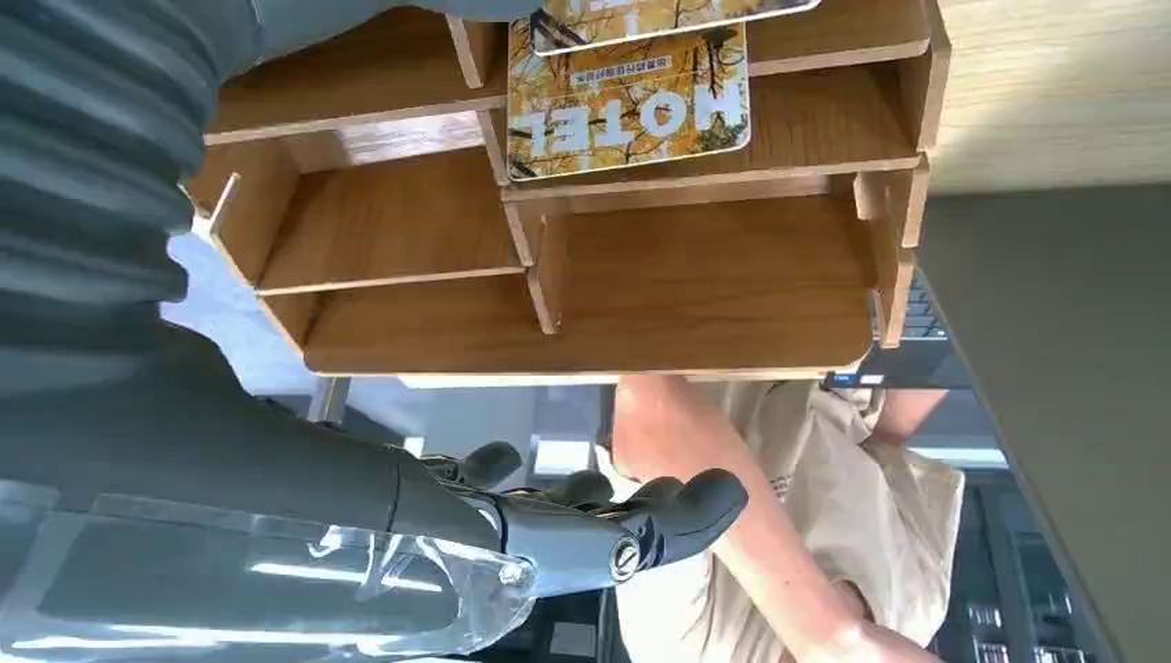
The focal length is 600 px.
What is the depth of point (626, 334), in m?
0.189
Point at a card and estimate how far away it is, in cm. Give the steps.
Position in the image: (635, 102)
Opposite edges: (508, 100), (747, 100)
Apparent size = 747 − 508 = 239 px
True size ≈ 5.4 cm
Distance = focal length × true size / apparent size = 600 × 5.4 / 239 = 13.6 cm
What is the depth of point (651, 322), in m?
0.188
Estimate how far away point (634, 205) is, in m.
0.210
